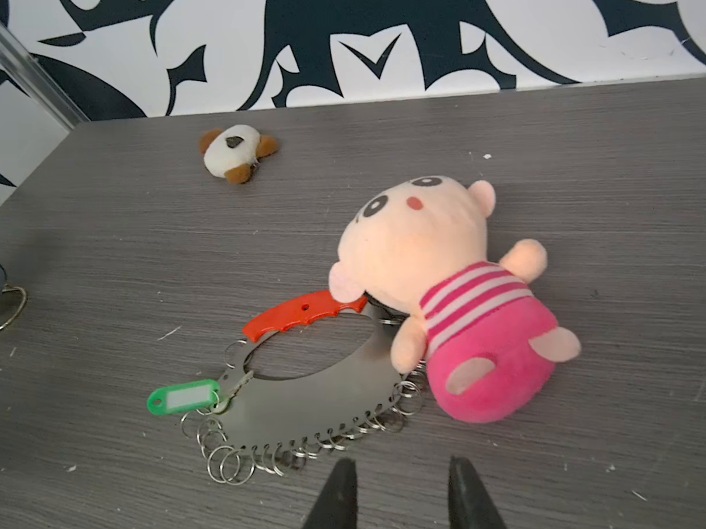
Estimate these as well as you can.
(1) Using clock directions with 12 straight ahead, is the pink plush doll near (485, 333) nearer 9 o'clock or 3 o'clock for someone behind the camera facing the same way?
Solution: 3 o'clock
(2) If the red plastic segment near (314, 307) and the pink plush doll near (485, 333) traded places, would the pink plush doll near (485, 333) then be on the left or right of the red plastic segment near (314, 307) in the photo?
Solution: Left
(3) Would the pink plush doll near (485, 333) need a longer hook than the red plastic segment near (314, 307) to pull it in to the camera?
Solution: No
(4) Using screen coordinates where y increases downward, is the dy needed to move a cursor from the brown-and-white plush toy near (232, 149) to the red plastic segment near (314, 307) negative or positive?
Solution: Positive
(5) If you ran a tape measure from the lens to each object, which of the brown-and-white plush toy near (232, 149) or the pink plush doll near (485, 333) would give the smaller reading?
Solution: The pink plush doll
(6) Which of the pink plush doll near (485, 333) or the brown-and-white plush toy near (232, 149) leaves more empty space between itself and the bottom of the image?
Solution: The brown-and-white plush toy
